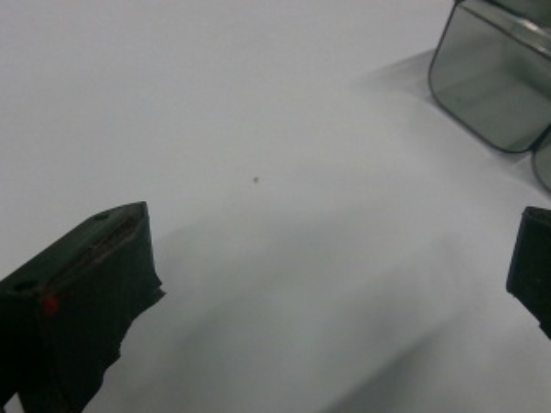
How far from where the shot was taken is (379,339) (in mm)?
113

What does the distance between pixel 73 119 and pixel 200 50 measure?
0.073 m

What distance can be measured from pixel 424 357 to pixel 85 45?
0.690ft

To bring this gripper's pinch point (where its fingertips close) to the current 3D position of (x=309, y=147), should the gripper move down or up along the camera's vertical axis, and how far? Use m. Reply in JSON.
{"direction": "up", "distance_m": 0.033}

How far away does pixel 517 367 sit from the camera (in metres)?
0.109

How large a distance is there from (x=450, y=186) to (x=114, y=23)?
0.195m

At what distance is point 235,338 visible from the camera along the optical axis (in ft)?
0.368

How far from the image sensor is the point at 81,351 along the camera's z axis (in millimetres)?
65

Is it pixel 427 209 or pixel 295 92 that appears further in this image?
pixel 295 92

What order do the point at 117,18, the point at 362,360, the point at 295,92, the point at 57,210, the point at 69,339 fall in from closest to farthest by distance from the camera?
1. the point at 69,339
2. the point at 362,360
3. the point at 57,210
4. the point at 295,92
5. the point at 117,18

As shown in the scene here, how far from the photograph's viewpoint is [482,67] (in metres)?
0.150

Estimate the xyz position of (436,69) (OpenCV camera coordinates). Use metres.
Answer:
(0.075, -0.064, 0.170)

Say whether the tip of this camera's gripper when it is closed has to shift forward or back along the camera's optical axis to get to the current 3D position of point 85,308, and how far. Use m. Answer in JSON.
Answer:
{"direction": "back", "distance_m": 0.047}

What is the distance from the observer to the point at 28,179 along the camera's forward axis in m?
0.144

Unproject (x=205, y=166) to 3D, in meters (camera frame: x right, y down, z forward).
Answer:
(-0.028, -0.016, 0.151)

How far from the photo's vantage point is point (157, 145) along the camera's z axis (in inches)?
6.19

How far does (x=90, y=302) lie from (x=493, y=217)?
0.458ft

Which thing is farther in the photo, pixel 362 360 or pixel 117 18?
pixel 117 18

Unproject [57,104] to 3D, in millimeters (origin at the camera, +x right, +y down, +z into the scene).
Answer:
(-96, -45, 170)

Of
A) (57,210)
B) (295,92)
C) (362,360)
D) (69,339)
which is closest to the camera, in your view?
(69,339)

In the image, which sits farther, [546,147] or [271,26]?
[271,26]

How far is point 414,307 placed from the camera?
0.391 ft

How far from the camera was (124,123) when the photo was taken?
16.4 cm

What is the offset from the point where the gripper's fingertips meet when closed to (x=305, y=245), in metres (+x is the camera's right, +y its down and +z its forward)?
(-0.005, 0.006, 0.019)

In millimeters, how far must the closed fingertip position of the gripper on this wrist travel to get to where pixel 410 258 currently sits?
38

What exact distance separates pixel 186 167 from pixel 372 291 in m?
0.085

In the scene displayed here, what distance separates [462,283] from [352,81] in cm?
11.3
